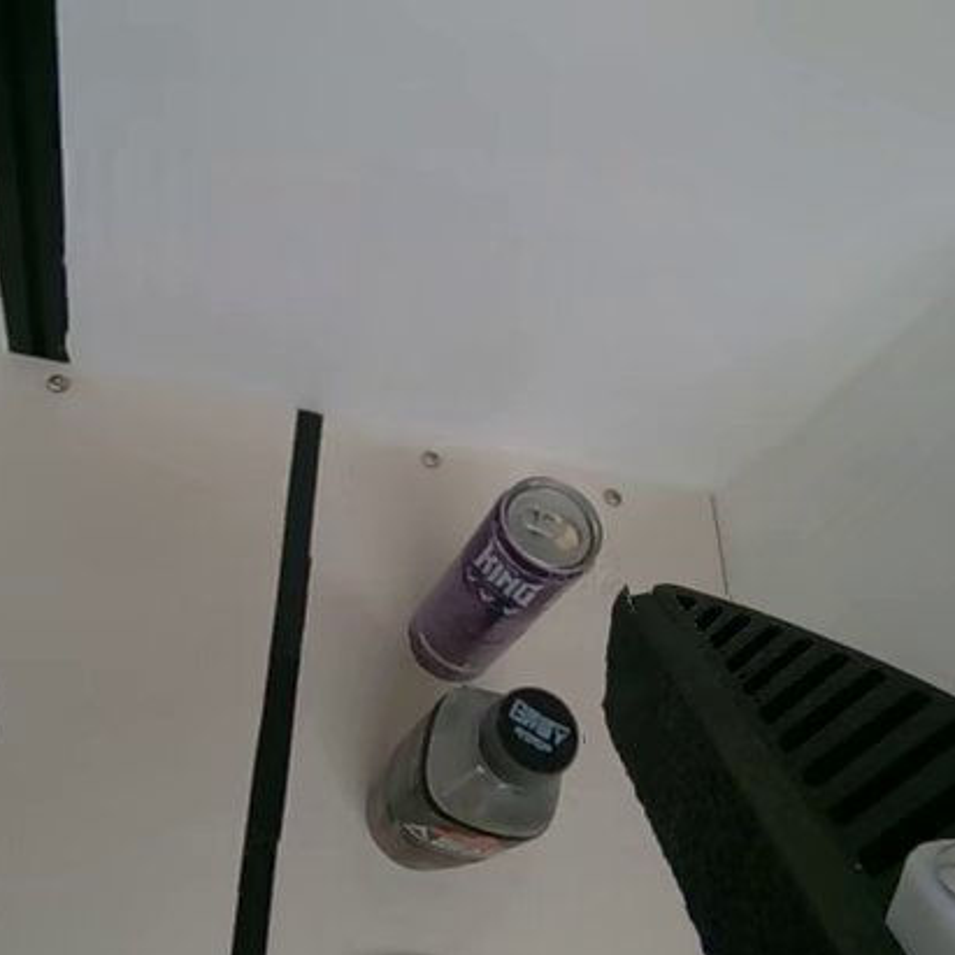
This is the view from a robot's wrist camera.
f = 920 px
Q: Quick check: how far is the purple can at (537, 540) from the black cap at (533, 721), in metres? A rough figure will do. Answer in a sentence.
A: The vector from the purple can at (537, 540) to the black cap at (533, 721) has a length of 0.10 metres.
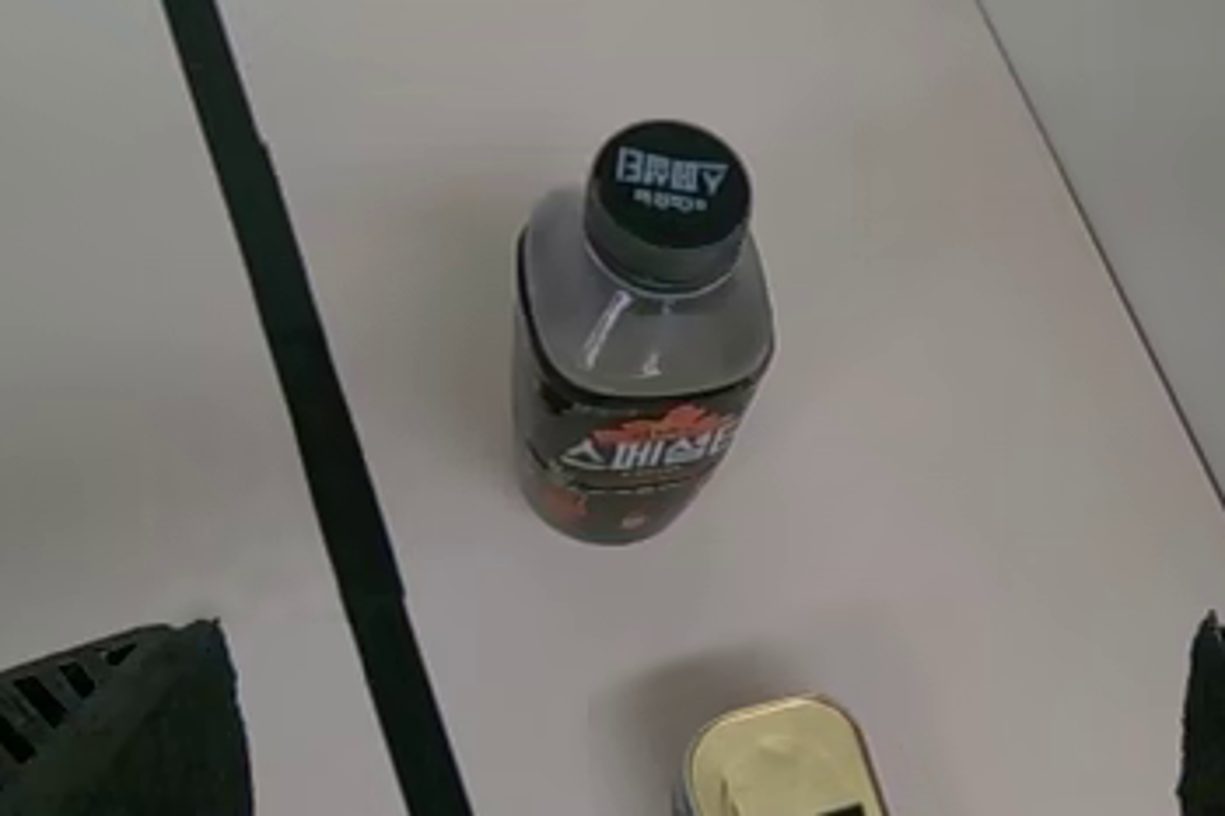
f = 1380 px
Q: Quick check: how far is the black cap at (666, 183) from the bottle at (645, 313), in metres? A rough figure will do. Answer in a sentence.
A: The vector from the black cap at (666, 183) to the bottle at (645, 313) has a length of 0.03 metres.
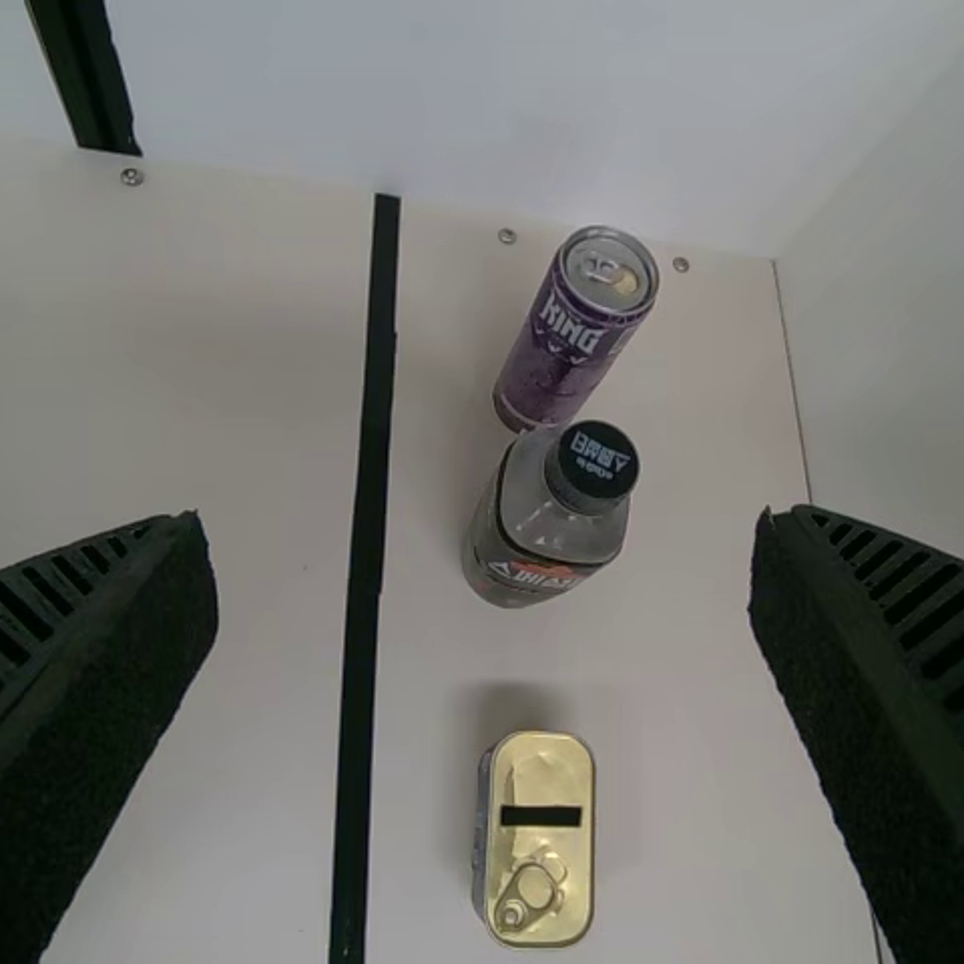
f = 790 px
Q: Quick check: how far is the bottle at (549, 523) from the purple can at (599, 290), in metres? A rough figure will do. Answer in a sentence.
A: The vector from the bottle at (549, 523) to the purple can at (599, 290) has a length of 0.12 metres.
